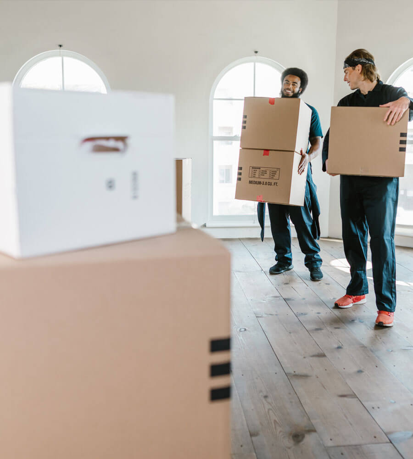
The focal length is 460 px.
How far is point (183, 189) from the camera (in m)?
2.148
